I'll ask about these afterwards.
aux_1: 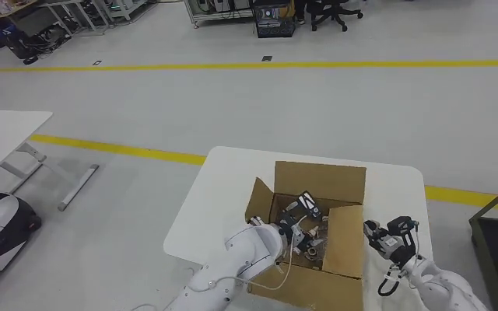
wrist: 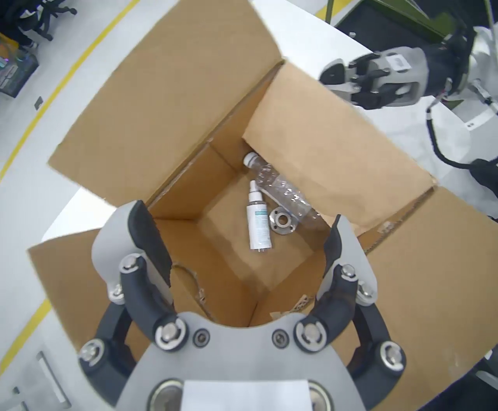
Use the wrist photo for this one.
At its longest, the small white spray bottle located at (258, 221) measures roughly 13.5 cm.
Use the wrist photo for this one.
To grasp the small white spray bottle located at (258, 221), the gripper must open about 4.0 cm.
